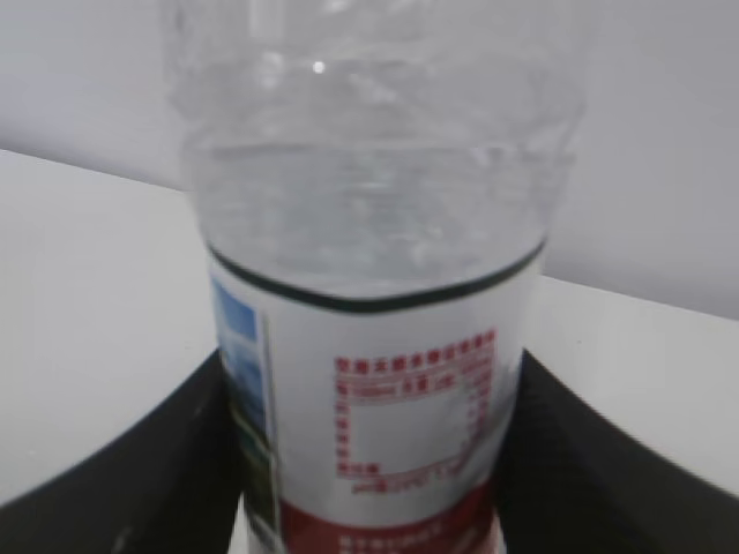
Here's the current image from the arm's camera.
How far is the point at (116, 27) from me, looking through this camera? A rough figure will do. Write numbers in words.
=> forty-two centimetres
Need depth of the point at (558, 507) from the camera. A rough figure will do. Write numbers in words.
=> eight centimetres
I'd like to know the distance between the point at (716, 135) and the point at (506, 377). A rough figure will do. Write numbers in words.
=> twenty-seven centimetres
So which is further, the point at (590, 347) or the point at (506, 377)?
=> the point at (590, 347)
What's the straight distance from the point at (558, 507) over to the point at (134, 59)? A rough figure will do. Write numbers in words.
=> forty-five centimetres
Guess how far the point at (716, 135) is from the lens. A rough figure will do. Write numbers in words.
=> thirty centimetres
